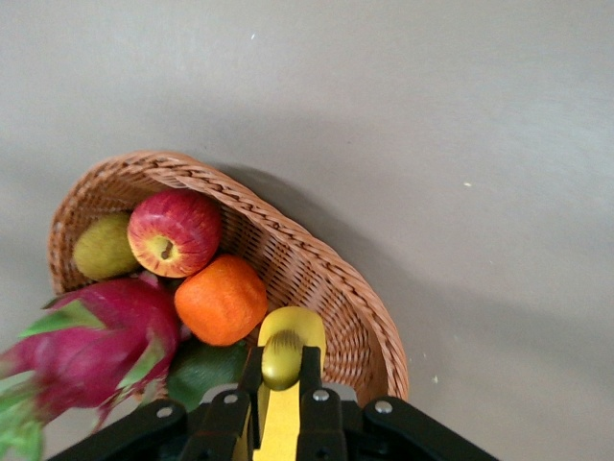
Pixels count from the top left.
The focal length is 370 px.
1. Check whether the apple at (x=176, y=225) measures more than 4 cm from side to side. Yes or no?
Yes
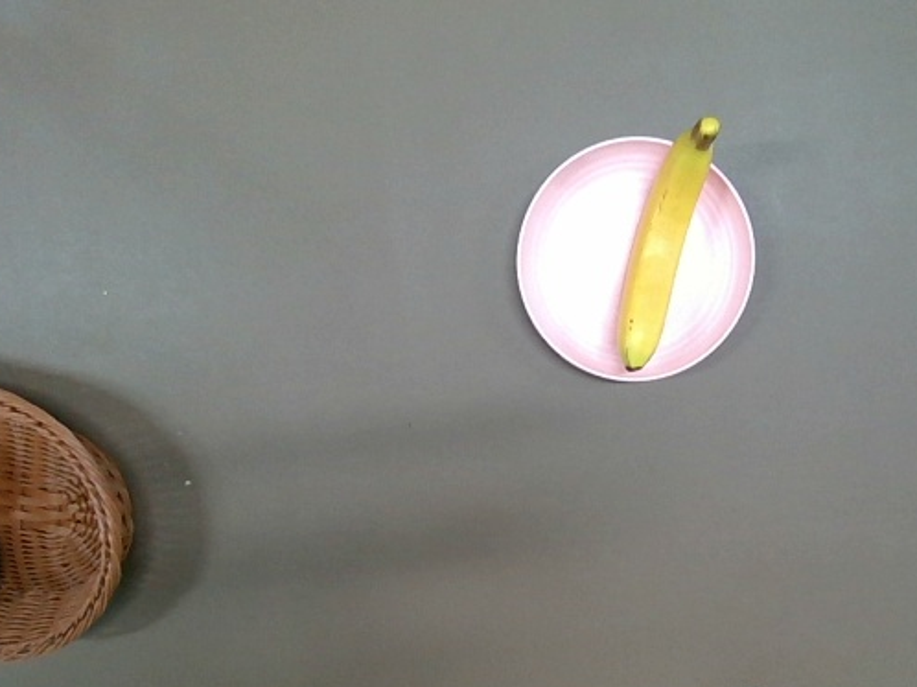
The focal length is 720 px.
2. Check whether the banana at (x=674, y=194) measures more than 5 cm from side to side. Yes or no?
No
